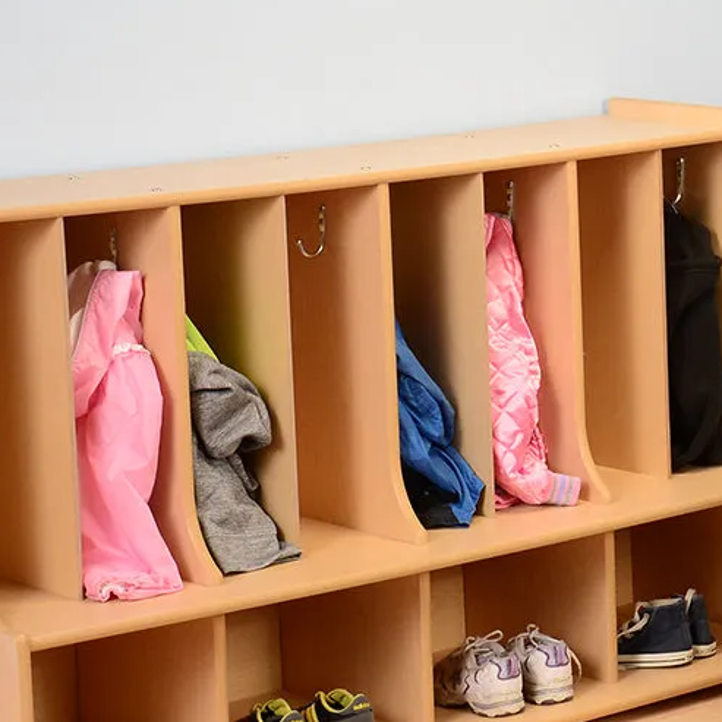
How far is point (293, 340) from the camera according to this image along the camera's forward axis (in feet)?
11.4

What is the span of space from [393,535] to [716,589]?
770 millimetres

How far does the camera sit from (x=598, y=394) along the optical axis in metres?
3.80

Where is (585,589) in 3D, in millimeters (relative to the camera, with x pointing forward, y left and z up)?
(3565, -354, -361)

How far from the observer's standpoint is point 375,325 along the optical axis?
330 centimetres

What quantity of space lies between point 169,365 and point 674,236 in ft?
3.28

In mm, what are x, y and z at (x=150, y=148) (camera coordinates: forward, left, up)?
(3481, 318, 321)

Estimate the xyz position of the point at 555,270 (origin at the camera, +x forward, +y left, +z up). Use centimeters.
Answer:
(352, -30, 14)

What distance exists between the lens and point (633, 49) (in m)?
4.03

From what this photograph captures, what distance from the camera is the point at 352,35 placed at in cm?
368

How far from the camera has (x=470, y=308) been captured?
342 cm

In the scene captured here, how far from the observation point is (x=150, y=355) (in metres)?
3.14

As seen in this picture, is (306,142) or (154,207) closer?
(154,207)

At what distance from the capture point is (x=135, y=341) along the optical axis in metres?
3.14

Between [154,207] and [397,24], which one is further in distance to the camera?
[397,24]

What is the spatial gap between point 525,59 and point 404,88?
266mm

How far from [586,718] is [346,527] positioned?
0.47 meters

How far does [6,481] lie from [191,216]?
0.50 metres

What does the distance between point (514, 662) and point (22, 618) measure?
2.67ft

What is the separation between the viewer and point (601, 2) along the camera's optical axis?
3.98 meters

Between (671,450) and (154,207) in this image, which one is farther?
(671,450)
